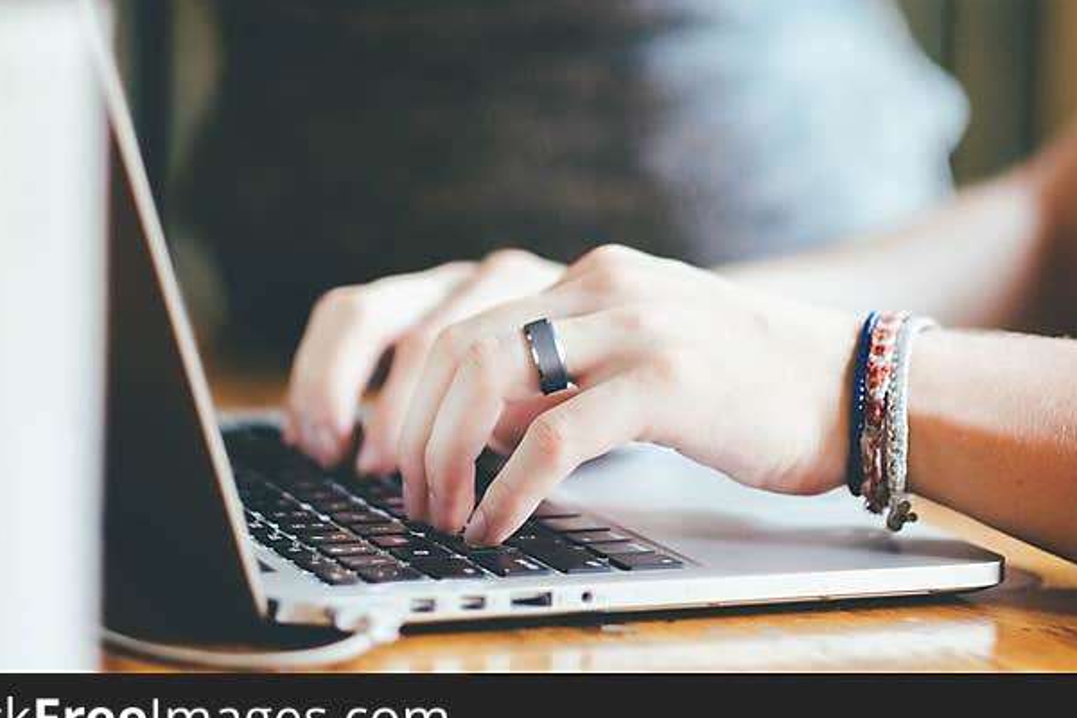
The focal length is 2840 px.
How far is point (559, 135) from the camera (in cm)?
130.9
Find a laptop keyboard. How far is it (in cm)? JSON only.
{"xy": [395, 542], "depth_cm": 81.9}
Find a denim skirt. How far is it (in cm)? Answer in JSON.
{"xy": [537, 81], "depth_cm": 130.8}
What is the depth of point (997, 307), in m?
1.301
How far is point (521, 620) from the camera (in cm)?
77.9
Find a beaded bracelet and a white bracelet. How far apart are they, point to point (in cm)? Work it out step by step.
Beaded bracelet: at (884, 415), depth ≈ 87.1 cm
White bracelet: at (900, 424), depth ≈ 86.9 cm
Gap in the image plane ≈ 0.5 cm
Depth gap = 87.1 − 86.9 = 0.2 cm
Distance = √(gap in the image plane² + depth gap²) = √(0.5² + 0.2²) = 0.5 cm
